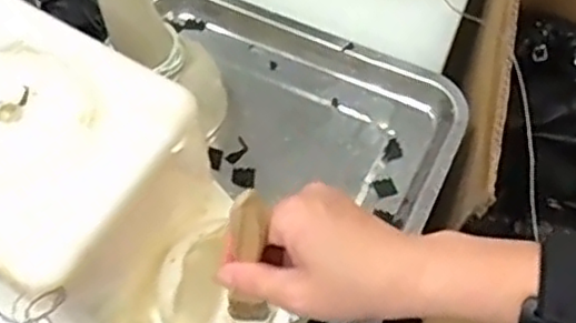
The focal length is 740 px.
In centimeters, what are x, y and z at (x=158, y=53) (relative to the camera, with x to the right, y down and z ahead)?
(-8.9, -7.5, 52.3)

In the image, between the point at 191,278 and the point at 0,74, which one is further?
the point at 191,278

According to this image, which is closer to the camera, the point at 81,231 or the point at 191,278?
the point at 81,231

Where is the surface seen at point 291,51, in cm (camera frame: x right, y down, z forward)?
(0.4, -9.1, 60.8)

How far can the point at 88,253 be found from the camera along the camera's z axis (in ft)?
1.234

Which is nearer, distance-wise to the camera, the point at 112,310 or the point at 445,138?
the point at 112,310

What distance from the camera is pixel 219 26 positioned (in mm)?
625

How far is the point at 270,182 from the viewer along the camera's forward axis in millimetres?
555

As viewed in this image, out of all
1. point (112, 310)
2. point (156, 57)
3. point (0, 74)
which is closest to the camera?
point (0, 74)

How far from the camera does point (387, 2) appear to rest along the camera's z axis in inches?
25.15

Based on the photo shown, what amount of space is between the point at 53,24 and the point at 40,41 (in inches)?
0.52

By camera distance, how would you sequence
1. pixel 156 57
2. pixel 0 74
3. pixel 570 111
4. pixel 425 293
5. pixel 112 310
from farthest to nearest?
pixel 570 111 > pixel 156 57 > pixel 112 310 > pixel 0 74 > pixel 425 293

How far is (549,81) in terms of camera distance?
38.19 inches

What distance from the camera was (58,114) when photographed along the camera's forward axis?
397mm

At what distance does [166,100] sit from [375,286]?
0.149 metres

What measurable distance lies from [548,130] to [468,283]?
2.166 ft

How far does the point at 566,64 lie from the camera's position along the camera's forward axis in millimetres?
965

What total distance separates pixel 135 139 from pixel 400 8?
0.323 metres

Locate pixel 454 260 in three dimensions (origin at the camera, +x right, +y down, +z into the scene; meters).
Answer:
(0.085, 0.050, 0.371)

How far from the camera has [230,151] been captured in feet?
1.879

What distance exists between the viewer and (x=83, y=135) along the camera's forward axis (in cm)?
38.9

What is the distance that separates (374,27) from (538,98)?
432mm

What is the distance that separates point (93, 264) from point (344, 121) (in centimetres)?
25.8
